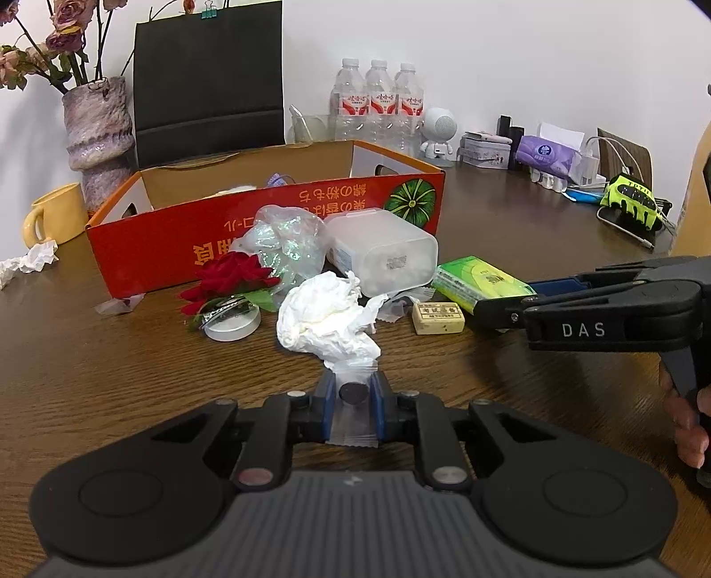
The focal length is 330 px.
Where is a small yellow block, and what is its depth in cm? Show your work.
Location: (438, 318)
Opposite edges: (412, 318), (464, 318)
Apparent size = 464 - 412 = 52 px
Real size ~ 3.4 cm
Distance from the camera = focal length * real size / apparent size = 330 * 3.4 / 52 = 21.6 cm
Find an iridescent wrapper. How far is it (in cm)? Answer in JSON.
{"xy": [284, 245], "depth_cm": 21.7}
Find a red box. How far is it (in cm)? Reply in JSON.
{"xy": [170, 230], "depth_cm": 22.6}
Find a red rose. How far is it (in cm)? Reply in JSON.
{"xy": [237, 277], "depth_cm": 18.4}
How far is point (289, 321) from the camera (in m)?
0.185
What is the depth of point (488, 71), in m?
0.634
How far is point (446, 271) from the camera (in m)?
0.224
